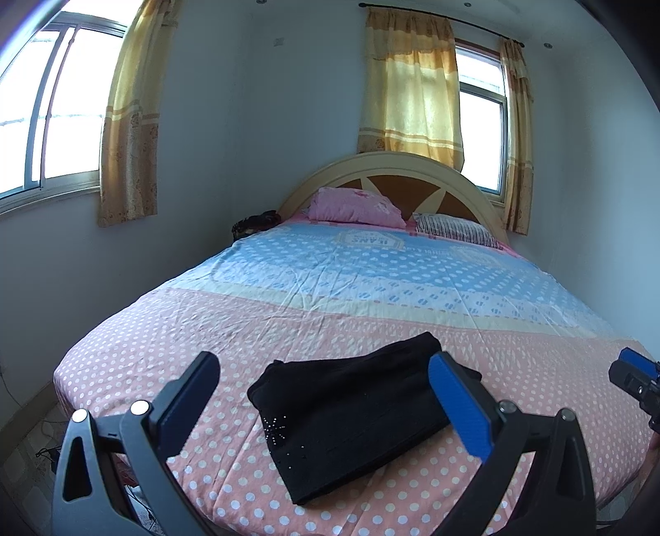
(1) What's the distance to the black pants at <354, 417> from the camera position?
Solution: 10.1 in.
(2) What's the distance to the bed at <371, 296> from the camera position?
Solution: 23.8 in.
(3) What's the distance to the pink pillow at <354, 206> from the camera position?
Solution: 58.5 in.
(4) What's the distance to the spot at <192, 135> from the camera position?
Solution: 53.2 in.
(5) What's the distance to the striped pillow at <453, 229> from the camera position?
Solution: 59.0 in.
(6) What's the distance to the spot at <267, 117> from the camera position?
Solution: 69.8 in.
